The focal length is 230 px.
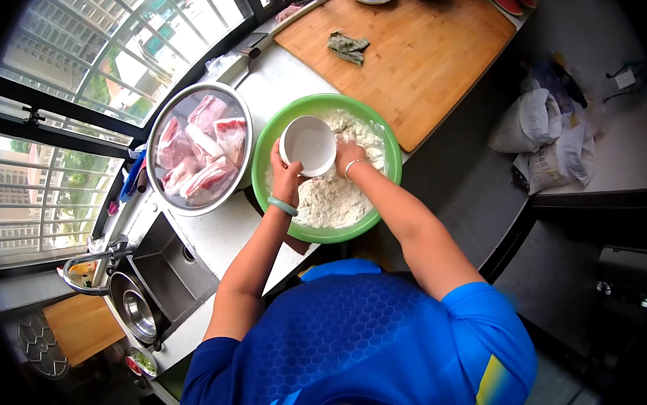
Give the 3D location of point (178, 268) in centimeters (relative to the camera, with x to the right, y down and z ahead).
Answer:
(-62.7, 29.6, 82.2)

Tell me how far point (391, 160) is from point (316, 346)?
16.56 inches

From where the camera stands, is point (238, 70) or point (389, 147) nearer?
point (389, 147)

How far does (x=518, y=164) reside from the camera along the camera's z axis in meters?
1.084

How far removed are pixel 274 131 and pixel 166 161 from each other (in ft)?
1.094

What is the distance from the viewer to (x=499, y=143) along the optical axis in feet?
3.719

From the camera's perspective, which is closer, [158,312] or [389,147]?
[389,147]

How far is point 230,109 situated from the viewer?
1.700 ft

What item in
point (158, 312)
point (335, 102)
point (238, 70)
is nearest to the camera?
point (335, 102)

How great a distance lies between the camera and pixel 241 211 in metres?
0.621

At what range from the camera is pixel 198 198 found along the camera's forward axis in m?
0.513

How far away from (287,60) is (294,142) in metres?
0.325

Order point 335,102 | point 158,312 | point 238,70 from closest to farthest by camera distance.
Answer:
point 335,102
point 238,70
point 158,312

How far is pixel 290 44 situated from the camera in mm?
577

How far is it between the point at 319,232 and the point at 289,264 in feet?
0.538

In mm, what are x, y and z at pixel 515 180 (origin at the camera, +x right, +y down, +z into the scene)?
(1319, -128, 1152)

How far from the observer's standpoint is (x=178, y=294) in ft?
2.621

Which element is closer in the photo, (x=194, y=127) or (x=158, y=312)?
(x=194, y=127)

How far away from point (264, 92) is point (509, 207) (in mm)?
1639

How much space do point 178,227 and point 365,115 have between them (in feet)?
2.116

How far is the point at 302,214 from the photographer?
55.9cm

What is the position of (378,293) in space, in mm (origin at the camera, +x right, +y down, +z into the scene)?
(61, 102, 237)

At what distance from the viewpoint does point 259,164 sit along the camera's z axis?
0.508 m
